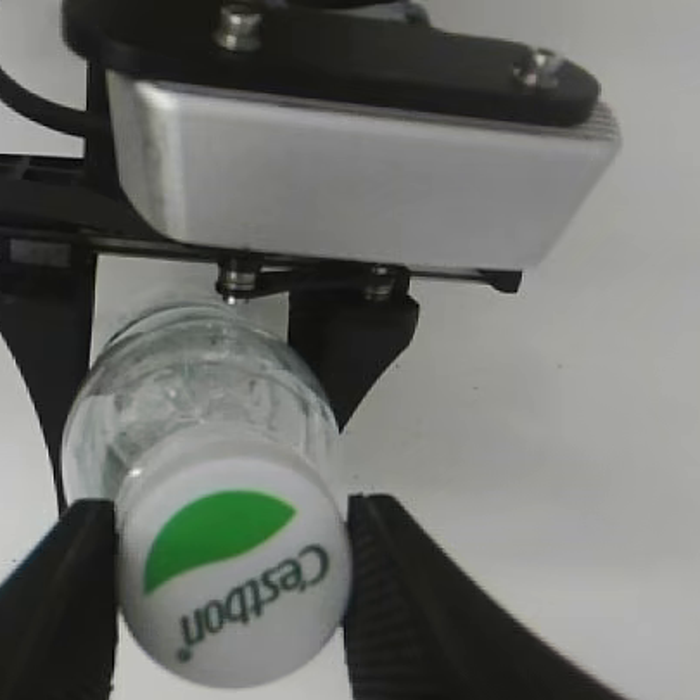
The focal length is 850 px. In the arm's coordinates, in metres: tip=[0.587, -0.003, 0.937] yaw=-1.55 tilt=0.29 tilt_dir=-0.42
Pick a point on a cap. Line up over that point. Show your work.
Cap: at (232, 590)
Going straight down, the gripper lands at: (233, 560)
Gap right in the image ≈ -0.002 m
Gap up in the image ≈ 0.001 m
Image right, in the arm's axes = (cos(yaw), sin(yaw)) = (cos(-1.55), sin(-1.55)) = (0.021, -1.000)
Image up, in the arm's axes = (-sin(yaw), cos(yaw)) = (1.000, 0.021)
Move = gap right × image right + gap up × image up = -0.002 × (0.021, -1.000) + 0.001 × (1.000, 0.021) = (0.001, 0.002) m
New position = tip + move = (0.587, -0.003) + (0.001, 0.002) = (0.588, -0.001) m
Length of the move = √(0.001² + 0.002²) = 0.002 m
Lined up before moving (within 0.02 m)? 0.002 < 0.02, so yes
